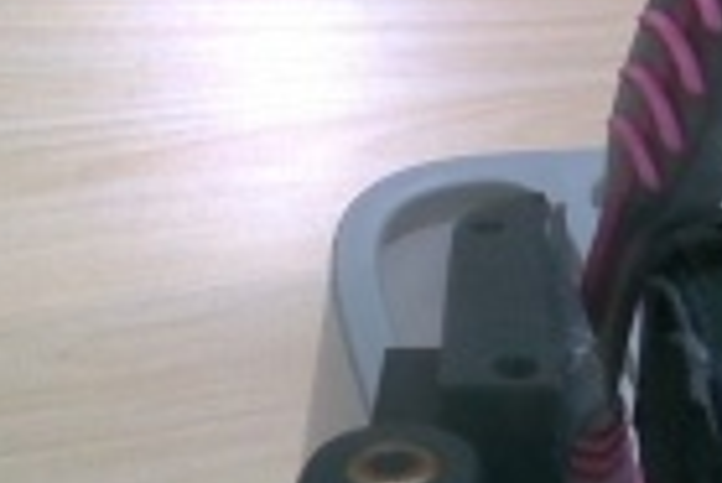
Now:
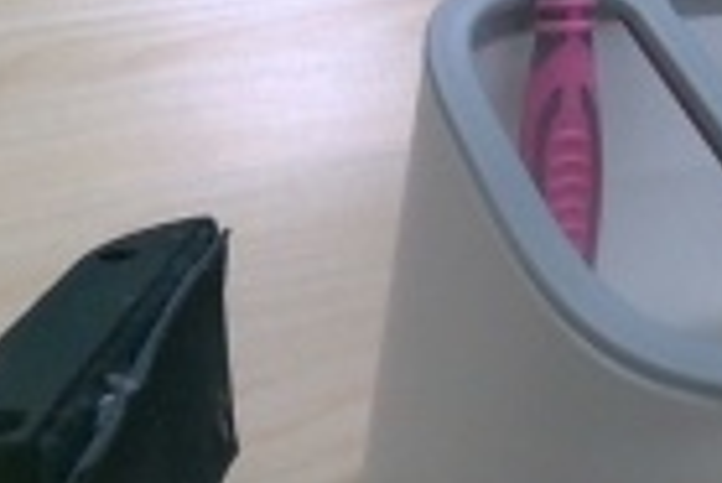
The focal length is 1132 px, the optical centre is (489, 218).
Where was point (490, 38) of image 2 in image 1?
[406, 230]
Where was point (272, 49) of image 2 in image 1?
[229, 165]
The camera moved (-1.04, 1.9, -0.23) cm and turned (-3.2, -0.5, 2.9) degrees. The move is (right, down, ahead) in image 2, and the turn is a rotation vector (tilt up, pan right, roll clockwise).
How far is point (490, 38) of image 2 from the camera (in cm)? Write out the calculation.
In image 1: (406, 230)
Lens distortion: small
Corrected for the turn = (406, 230) rotated by (3.2, 0.5, -2.9) degrees = (415, 171)
Parallax in y = 171 - 38 = 133 px
Pixels from centre = 171 - 218 = -47 px
Depth = (focal length * move down - pixels from centre * move ahead) / parallax = (1132 * 1.9 - (-47) * (-0.23)) / 133 = (2150.8 - 10.81) / 133 = 2139.99 / 133 = 16.1 cm
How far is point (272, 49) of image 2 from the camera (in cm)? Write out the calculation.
In image 1: (229, 165)
Lens distortion: small
Corrected for the turn = (229, 165) rotated by (3.2, 0.5, -2.9) degrees = (234, 115)
Parallax in y = 115 - 49 = 66 px
Pixels from centre = 115 - 218 = -103 px
Depth = (focal length * move down - pixels from centre * move ahead) / parallax = (1132 * 1.9 - (-103) * (-0.23)) / 66 = (2150.8 - 23.69) / 66 = 2127.11 / 66 = 32.2 cm
